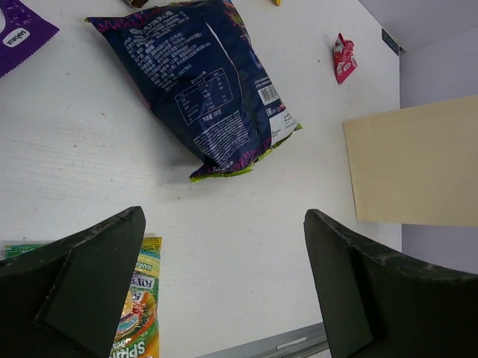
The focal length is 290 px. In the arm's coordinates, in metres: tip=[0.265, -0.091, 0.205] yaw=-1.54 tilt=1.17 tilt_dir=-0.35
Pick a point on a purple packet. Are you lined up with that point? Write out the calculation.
Purple packet: at (25, 31)
Spot straight below the gripper: (101, 217)
Gap right in the picture: about -0.079 m
Gap up in the picture: about 0.157 m
Picture right, in the arm's axes = (cos(yaw), sin(yaw)) = (cos(-1.54), sin(-1.54)) = (0.031, -1.000)
Picture up, in the arm's axes = (-sin(yaw), cos(yaw)) = (1.000, 0.031)
Move = gap right * picture right + gap up * picture up = -0.079 * (0.031, -1.000) + 0.157 * (1.000, 0.031) = (0.155, 0.084) m
New position = tip + move = (0.265, -0.091) + (0.155, 0.084) = (0.420, -0.007) m
Distance to move = sqrt(0.155^2 + 0.084^2) = 0.176 m
Lined up (within 0.02 m)? 0.176 >= 0.02, so no
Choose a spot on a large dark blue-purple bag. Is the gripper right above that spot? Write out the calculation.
Large dark blue-purple bag: at (191, 61)
Spot straight below the gripper: (101, 217)
Gap right in the picture: about 0.050 m
Gap up in the picture: about 0.153 m
Picture right, in the arm's axes = (cos(yaw), sin(yaw)) = (cos(-1.54), sin(-1.54)) = (0.031, -1.000)
Picture up, in the arm's axes = (-sin(yaw), cos(yaw)) = (1.000, 0.031)
Move = gap right * picture right + gap up * picture up = 0.050 * (0.031, -1.000) + 0.153 * (1.000, 0.031) = (0.155, -0.045) m
New position = tip + move = (0.265, -0.091) + (0.155, -0.045) = (0.420, -0.136) m
Distance to move = sqrt(0.155^2 + (-0.045)^2) = 0.161 m
Lined up (within 0.02 m)? 0.161 >= 0.02, so no
